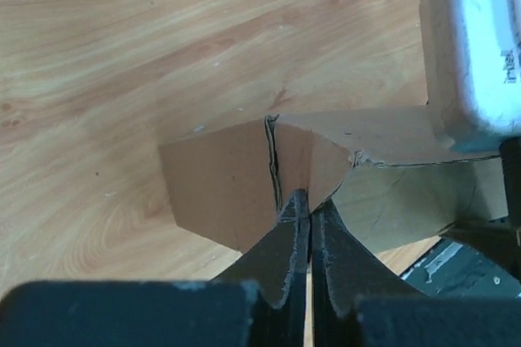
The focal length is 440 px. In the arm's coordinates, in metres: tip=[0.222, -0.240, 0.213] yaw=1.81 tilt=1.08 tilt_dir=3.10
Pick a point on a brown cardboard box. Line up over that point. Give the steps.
Brown cardboard box: at (364, 157)
Where the gripper would land: (259, 199)
Offset right in the picture ≈ 0.000 m
Offset up in the picture ≈ 0.012 m
Picture right, in the arm's axes = (cos(yaw), sin(yaw)) = (cos(1.81), sin(1.81)) = (-0.237, 0.972)
Picture up, in the arm's axes = (-sin(yaw), cos(yaw)) = (-0.972, -0.237)
Move = offset right × picture right + offset up × picture up = 0.000 × (-0.237, 0.972) + 0.012 × (-0.972, -0.237) = (-0.012, -0.003) m
Target = tip + move = (0.222, -0.240) + (-0.012, -0.003) = (0.210, -0.243) m
Length of the move = √((-0.012)² + (-0.003)²) = 0.012 m
Lined up before moving (within 0.02 m)? 0.012 < 0.02, so yes
